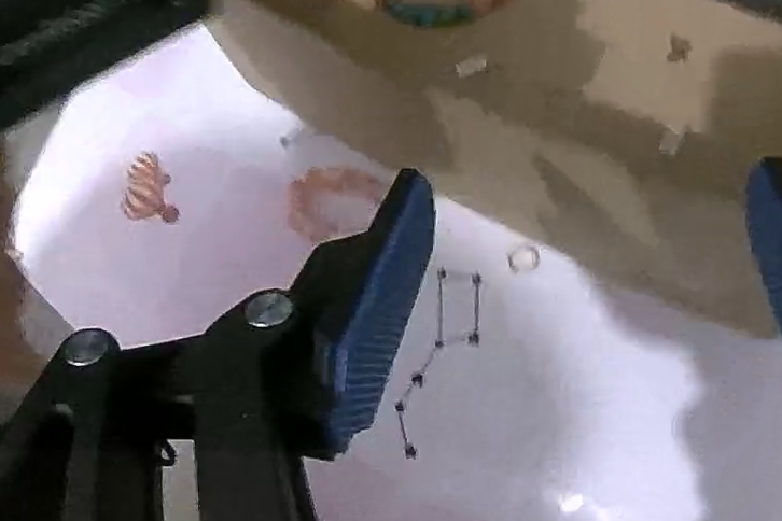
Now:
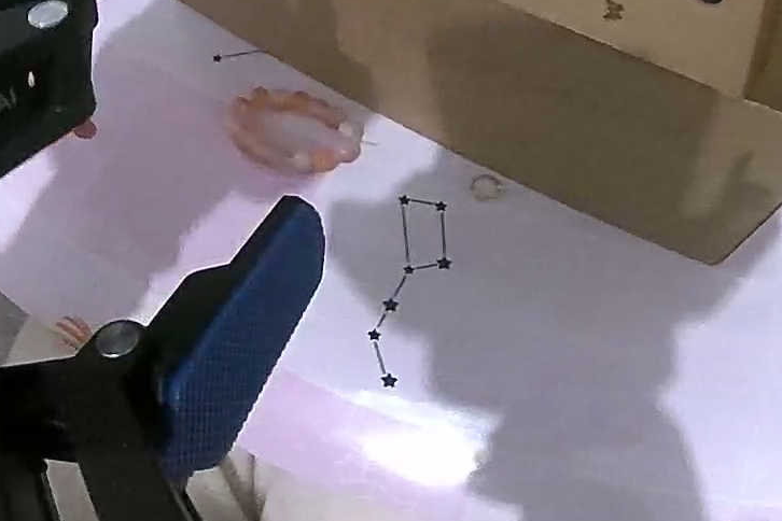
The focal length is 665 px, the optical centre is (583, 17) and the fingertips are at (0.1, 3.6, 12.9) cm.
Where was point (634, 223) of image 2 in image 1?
[671, 291]
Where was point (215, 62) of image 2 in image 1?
[281, 146]
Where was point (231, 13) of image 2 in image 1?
[296, 99]
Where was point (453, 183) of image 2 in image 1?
[492, 255]
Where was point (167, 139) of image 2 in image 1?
[234, 223]
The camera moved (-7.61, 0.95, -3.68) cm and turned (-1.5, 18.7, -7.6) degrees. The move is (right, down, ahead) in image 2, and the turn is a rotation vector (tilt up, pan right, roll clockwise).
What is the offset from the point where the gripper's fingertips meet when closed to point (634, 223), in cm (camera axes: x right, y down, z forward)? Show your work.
Match in image 1: (671, 291)
Lens distortion: large, but it has little effect on this depth
With the camera's turn undone = (671, 291) rotated by (1.5, -18.7, 7.6) degrees = (416, 271)
Parallax in x = 416 - 634 = -218 px
Pixels from centre = 416 - 583 = -167 px
Depth = (focal length * move right - pixels from centre * move ahead) / parallax = (665 * (-7.61) - (-167) * (-3.68)) / (-218) = (-5060.65 - 614.56) / (-218) = -5675.21 / (-218) = 26.0 cm
Right of the camera ≈ 2.1 cm
Down from the camera ≈ 8.4 cm
Offset = (right, down, depth) - fingertips = (2.1, 8.4, 26.0) - (0.1, 3.6, 12.9) = (2.0, 4.8, 13.1) cm
Between the fingers? no
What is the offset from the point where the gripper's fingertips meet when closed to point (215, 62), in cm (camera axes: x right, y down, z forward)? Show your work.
Match in image 1: (281, 146)
Lens distortion: large, but it has little effect on this depth
With the camera's turn undone = (281, 146) rotated by (1.5, -18.7, 7.6) degrees = (-56, 90)
Parallax in x = -56 - 215 = -271 px
Pixels from centre = -56 - 583 = -639 px
Depth = (focal length * move right - pixels from centre * move ahead) / parallax = (665 * (-7.61) - (-639) * (-3.68)) / (-271) = (-5060.65 - 2351.52) / (-271) = -7412.17 / (-271) = 27.4 cm
Right of the camera ≈ -17.1 cm
Down from the camera ≈ 2.1 cm
Offset = (right, down, depth) - fingertips = (-17.1, 2.1, 27.4) - (0.1, 3.6, 12.9) = (-17.2, -1.5, 14.5) cm
Between the fingers? no
